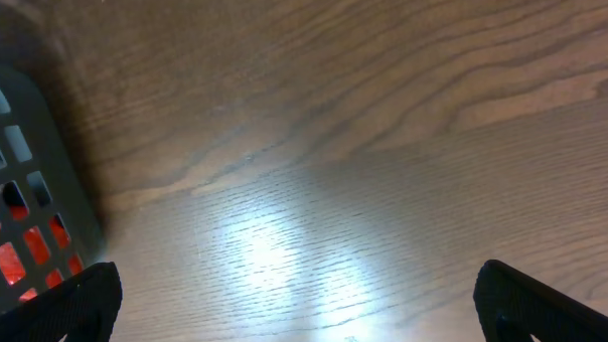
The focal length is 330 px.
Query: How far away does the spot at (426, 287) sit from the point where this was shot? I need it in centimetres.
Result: Looks like 29.8 centimetres.
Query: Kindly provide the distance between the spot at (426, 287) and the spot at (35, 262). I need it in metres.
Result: The distance is about 0.312 metres.
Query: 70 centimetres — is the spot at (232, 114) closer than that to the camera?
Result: yes
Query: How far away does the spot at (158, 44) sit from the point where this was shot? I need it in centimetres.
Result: It's roughly 25.3 centimetres from the lens.
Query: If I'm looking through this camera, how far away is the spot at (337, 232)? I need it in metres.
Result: Maybe 0.289 metres.
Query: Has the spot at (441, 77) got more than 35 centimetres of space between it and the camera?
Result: no
